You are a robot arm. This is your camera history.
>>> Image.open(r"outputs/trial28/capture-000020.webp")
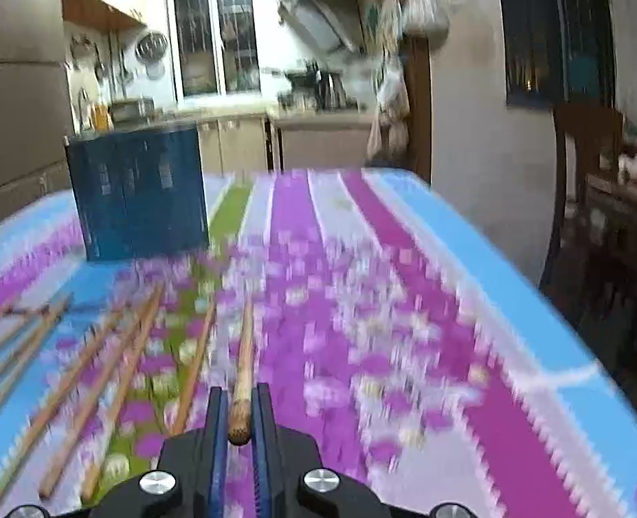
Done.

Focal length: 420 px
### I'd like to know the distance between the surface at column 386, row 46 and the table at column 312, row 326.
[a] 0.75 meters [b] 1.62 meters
[b] 1.62 meters

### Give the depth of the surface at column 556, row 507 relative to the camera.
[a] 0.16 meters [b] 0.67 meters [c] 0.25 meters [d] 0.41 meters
[a] 0.16 meters

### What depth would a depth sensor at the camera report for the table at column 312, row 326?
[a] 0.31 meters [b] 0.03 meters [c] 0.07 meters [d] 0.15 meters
[a] 0.31 meters

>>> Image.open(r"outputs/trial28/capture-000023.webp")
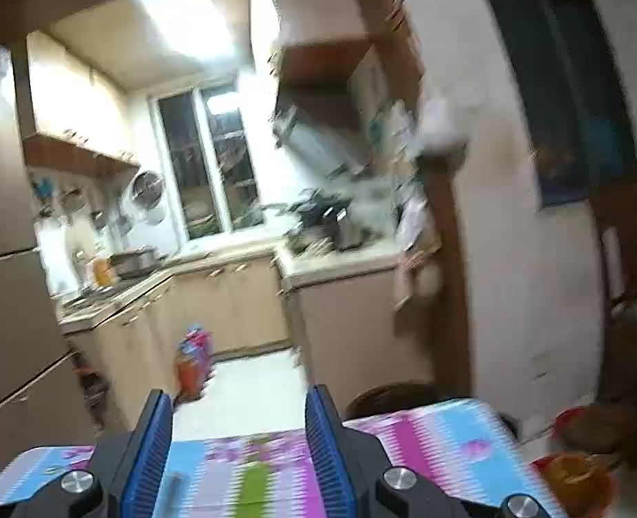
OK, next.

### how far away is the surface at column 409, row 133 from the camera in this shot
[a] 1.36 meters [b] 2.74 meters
[a] 1.36 meters

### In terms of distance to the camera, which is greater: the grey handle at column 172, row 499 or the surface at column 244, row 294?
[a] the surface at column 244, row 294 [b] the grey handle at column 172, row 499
[a] the surface at column 244, row 294

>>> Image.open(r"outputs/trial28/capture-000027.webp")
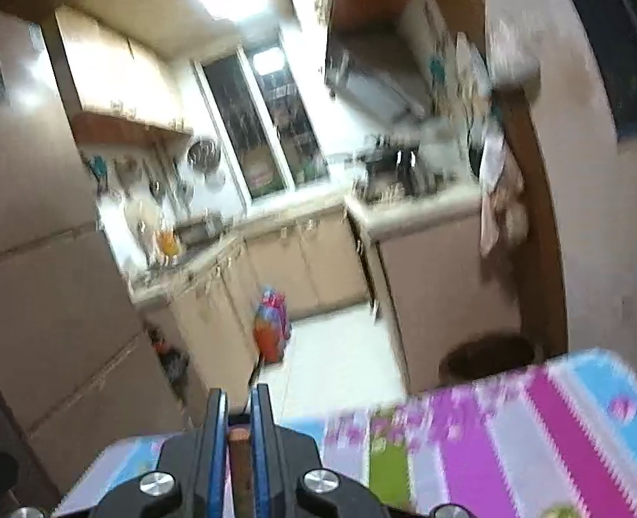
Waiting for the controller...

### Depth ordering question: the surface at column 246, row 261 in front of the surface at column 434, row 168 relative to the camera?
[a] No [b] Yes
[a] No

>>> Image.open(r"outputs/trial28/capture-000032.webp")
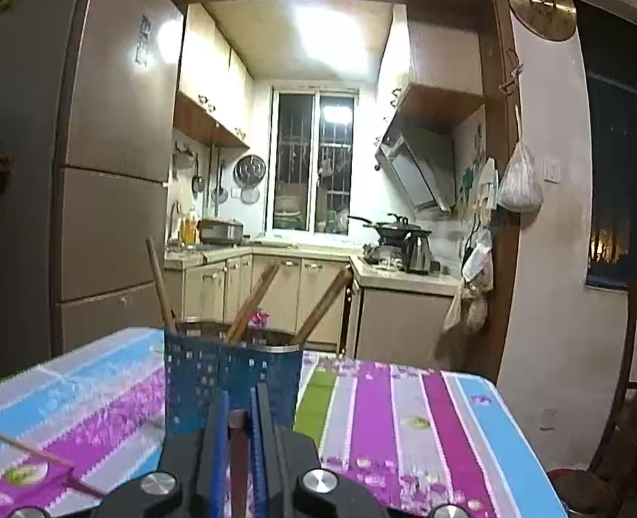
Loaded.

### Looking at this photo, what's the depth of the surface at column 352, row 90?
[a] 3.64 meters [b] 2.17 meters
[a] 3.64 meters

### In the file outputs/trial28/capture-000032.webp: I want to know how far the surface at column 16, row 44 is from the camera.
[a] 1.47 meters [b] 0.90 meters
[b] 0.90 meters

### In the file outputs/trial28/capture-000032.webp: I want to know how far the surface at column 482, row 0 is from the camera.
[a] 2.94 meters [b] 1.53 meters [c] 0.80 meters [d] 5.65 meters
[b] 1.53 meters

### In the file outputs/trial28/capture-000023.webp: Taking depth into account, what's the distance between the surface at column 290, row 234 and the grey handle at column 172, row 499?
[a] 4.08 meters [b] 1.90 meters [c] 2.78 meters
[b] 1.90 meters

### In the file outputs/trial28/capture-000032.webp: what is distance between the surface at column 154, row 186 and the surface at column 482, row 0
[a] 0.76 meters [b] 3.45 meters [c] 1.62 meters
[c] 1.62 meters

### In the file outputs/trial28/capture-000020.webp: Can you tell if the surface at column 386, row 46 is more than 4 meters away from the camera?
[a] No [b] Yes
[a] No

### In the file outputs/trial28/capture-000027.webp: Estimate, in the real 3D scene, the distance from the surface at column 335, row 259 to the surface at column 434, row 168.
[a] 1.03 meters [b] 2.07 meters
[a] 1.03 meters

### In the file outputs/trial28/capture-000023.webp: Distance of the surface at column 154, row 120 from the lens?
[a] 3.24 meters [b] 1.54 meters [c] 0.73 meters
[a] 3.24 meters

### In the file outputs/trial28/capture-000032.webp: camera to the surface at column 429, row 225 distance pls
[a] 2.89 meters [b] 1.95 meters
[a] 2.89 meters

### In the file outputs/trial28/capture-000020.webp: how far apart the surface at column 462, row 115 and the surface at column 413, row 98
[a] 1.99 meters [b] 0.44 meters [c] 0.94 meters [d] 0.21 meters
[d] 0.21 meters

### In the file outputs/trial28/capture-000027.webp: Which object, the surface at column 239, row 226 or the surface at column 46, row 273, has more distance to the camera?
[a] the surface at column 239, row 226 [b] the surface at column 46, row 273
[a] the surface at column 239, row 226

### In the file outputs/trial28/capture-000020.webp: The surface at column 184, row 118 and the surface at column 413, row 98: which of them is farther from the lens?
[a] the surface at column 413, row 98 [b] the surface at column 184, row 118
[b] the surface at column 184, row 118

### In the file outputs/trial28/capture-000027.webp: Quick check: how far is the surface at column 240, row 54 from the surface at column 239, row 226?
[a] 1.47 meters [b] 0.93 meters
[a] 1.47 meters

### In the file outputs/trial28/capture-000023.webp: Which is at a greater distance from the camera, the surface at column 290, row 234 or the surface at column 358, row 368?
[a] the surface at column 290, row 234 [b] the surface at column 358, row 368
[a] the surface at column 290, row 234

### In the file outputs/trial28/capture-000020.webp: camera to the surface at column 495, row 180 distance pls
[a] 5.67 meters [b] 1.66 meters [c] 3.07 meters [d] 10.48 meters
[b] 1.66 meters

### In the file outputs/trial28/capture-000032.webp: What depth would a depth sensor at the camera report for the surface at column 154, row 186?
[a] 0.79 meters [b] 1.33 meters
[b] 1.33 meters

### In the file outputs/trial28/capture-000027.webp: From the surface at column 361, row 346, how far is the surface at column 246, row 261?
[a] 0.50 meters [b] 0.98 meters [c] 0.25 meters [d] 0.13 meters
[b] 0.98 meters

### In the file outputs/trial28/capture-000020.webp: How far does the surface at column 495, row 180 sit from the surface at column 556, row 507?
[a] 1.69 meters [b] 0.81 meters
[a] 1.69 meters

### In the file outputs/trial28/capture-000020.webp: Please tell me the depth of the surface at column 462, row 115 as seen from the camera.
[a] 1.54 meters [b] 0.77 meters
[a] 1.54 meters

